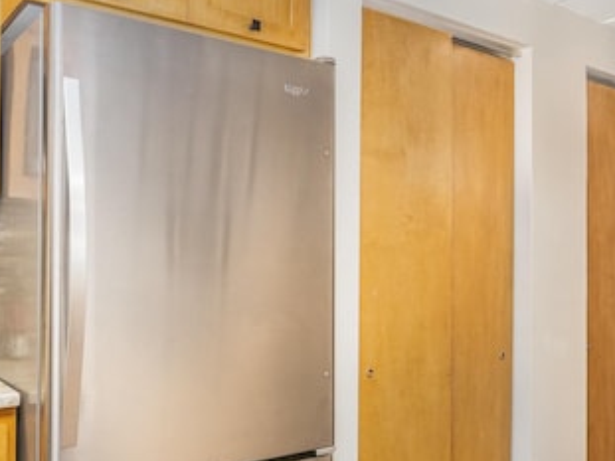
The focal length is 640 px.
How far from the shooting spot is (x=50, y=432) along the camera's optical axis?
1.32 m

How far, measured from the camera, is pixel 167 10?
5.75 ft

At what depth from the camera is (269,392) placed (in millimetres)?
1746

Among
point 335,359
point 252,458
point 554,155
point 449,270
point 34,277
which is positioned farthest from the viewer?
point 554,155

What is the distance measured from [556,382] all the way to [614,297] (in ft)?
2.24

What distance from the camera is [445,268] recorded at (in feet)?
8.08

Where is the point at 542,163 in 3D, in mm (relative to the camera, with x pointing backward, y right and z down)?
(-2922, 952, -266)

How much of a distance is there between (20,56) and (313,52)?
0.93m

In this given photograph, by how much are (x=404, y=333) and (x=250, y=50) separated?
110 centimetres

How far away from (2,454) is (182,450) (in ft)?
1.44

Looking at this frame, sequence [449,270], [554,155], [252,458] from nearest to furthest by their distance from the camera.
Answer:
[252,458] < [449,270] < [554,155]

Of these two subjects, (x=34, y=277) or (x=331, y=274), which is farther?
(x=331, y=274)

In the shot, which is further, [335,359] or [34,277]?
[335,359]

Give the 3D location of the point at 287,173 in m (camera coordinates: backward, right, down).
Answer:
(-1.84, -0.06, -0.16)

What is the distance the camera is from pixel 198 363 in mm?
1579

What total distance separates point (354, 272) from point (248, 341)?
0.54 m

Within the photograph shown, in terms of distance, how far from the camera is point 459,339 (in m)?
2.55

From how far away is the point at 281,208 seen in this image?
1.82 metres

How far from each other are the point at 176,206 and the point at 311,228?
0.47 meters

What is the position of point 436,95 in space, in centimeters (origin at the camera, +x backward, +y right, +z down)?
(-248, 44, -48)

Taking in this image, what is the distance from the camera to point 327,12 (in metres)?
2.10

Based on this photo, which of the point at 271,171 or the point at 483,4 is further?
the point at 483,4

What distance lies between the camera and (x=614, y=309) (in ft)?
11.1
